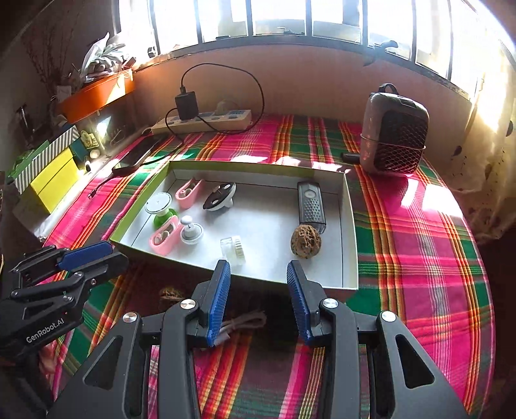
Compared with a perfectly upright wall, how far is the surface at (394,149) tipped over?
Approx. 2°
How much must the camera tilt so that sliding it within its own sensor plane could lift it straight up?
Approx. 46°
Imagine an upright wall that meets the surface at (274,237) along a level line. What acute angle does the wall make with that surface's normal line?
Approx. 0°
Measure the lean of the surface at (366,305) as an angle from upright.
Approx. 90°
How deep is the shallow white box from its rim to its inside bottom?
Approx. 3.1 centimeters
